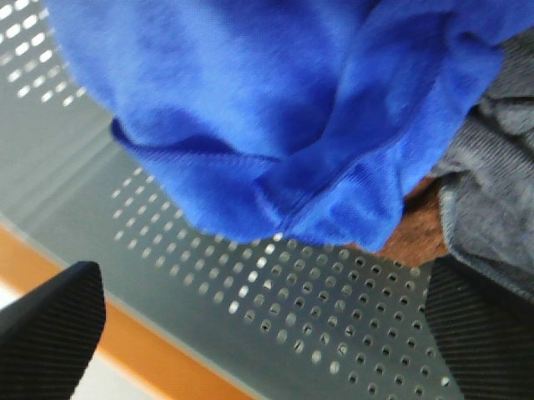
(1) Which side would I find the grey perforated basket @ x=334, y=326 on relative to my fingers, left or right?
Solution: right
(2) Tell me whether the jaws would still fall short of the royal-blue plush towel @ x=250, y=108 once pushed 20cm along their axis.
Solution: no
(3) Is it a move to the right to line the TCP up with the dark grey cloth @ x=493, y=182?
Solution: yes
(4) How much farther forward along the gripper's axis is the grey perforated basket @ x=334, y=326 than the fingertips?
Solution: 8.3cm
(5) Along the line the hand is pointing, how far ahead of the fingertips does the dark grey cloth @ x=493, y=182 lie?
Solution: 6.3cm
